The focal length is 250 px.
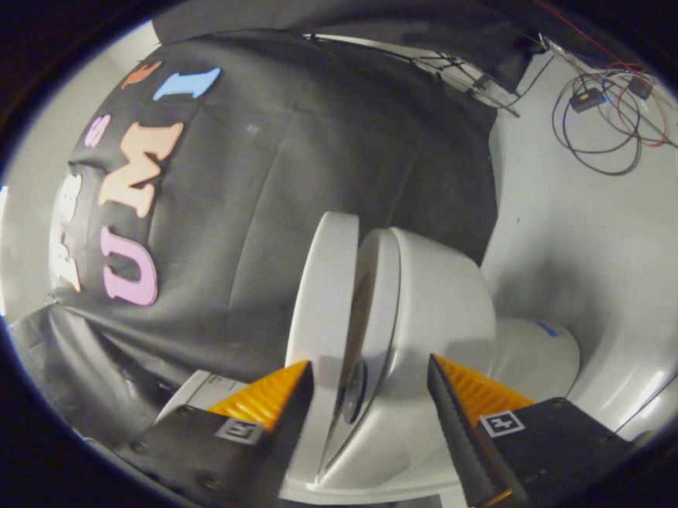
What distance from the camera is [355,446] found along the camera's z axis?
0.131m

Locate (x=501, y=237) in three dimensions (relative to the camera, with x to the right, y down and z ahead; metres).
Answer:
(0.445, -0.060, 0.593)

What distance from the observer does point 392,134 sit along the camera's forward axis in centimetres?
61.8

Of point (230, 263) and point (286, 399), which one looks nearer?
point (286, 399)

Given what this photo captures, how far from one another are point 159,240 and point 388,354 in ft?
2.861

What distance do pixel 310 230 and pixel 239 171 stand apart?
0.974 ft

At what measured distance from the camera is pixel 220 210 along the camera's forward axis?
0.688m

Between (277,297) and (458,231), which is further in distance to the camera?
(277,297)

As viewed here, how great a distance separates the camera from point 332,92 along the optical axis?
595 mm

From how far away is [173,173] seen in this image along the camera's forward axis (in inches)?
26.16

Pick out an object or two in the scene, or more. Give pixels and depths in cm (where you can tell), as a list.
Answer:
- seat [376, 310]
- lid [322, 318]
- bowl [442, 318]: 16.2 cm

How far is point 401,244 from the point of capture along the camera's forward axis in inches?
8.16

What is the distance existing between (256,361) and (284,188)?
2.166ft

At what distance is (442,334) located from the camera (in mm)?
156

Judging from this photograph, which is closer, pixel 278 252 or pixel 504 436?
pixel 504 436

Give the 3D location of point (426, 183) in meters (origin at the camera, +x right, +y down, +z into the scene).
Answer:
(0.235, -0.227, 0.638)

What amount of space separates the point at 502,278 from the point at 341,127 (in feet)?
2.054

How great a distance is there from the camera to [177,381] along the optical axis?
0.707m
